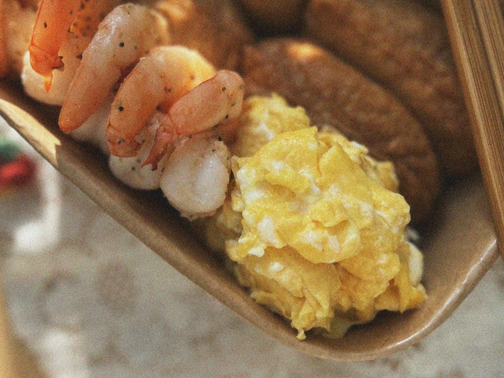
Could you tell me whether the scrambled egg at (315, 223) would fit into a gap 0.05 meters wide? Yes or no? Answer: no
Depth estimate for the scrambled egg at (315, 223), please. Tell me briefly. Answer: Roughly 0.293 meters from the viewpoint.
